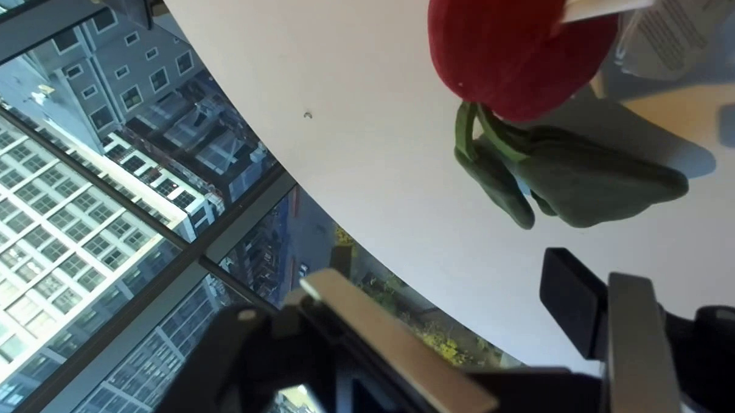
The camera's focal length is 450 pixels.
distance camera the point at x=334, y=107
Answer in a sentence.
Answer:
The distance from the camera to the point at x=334, y=107 is 357mm.
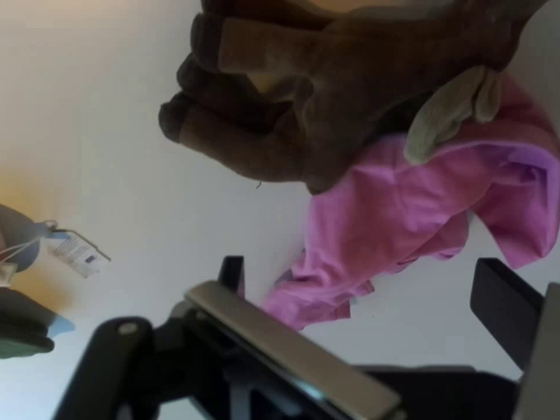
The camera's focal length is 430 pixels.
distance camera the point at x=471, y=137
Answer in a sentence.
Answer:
The distance from the camera to the point at x=471, y=137 is 241mm.
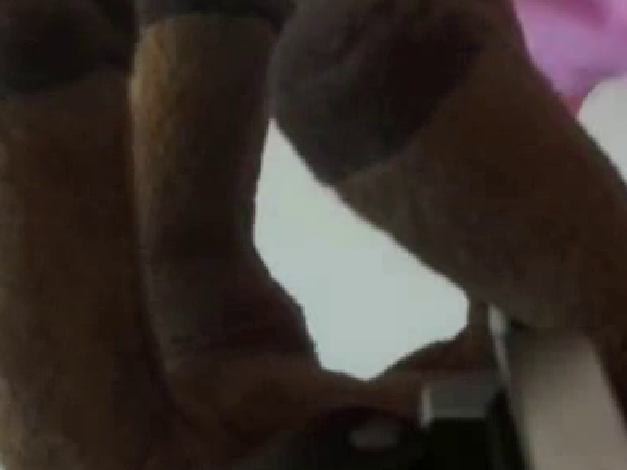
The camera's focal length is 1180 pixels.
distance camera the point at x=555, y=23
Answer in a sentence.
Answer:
The distance from the camera to the point at x=555, y=23 is 279mm.
